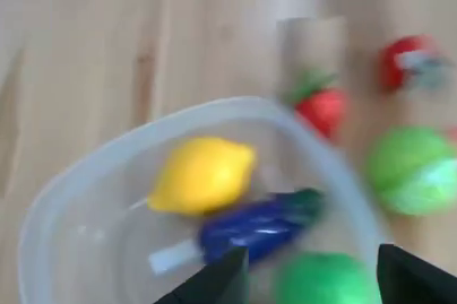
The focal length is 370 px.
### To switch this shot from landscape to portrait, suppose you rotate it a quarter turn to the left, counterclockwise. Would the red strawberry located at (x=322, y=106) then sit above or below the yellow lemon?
Above

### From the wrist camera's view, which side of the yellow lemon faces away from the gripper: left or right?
Left

